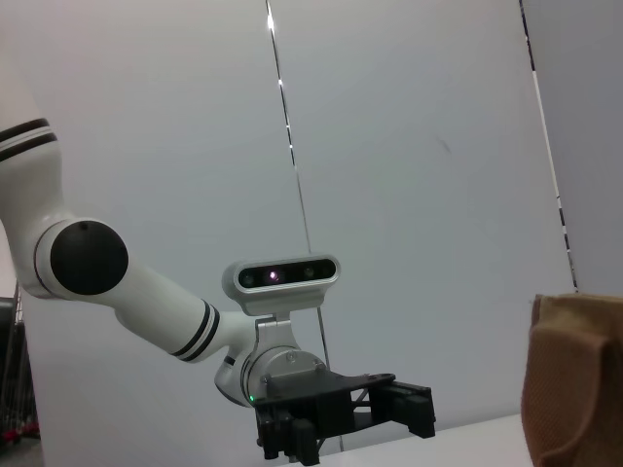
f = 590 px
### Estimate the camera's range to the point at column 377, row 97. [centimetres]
92.5 cm.

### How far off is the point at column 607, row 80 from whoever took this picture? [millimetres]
818 mm.

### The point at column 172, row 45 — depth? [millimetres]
874 mm.

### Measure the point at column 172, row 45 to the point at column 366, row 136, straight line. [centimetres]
31.8 cm.

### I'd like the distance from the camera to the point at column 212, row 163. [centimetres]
87.1 cm.

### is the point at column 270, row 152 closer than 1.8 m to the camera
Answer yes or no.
Yes.

